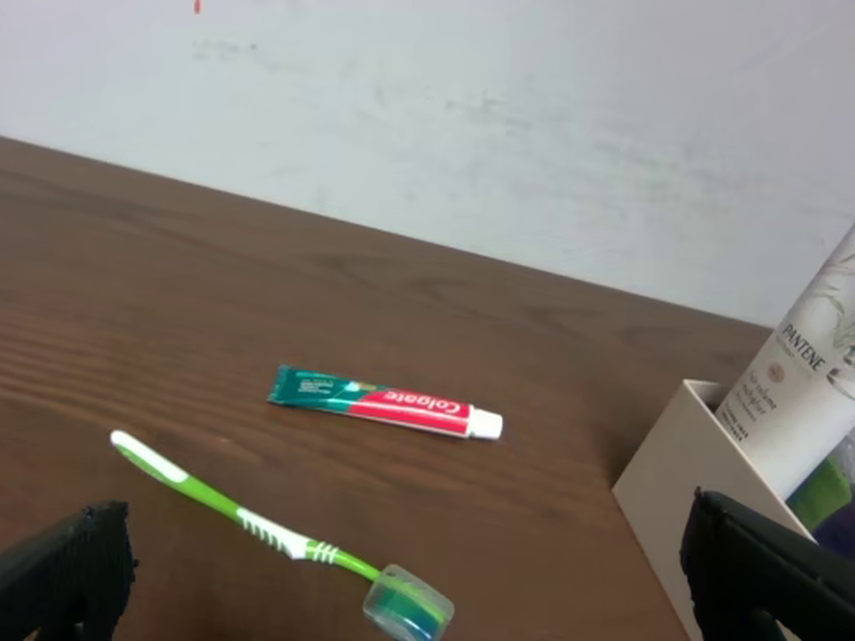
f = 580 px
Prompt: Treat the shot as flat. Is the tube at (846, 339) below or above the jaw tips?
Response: The tube at (846, 339) appears above the jaw tips in the shot.

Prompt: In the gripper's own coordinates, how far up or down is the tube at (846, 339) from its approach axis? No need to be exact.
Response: For the arm to point straight at the tube at (846, 339), its up/down shift in the gripper's own frame is 4 cm down.

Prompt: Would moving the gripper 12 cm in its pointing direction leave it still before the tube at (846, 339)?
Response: Yes.

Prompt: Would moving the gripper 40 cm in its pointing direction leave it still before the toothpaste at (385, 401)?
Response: No.

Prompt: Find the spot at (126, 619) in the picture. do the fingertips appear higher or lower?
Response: In the picture, the fingertips appear higher than the spot at (126, 619).

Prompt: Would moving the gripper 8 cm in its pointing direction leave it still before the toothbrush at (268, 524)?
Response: Yes.

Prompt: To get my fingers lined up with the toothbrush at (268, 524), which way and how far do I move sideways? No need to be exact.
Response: Just about 6 cm to the left.

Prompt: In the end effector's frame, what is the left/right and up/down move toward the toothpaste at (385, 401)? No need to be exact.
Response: Go 1 cm to the left and 13 cm down.

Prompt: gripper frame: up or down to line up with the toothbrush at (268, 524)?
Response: It's down.

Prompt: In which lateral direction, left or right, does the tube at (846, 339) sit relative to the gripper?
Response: Right.

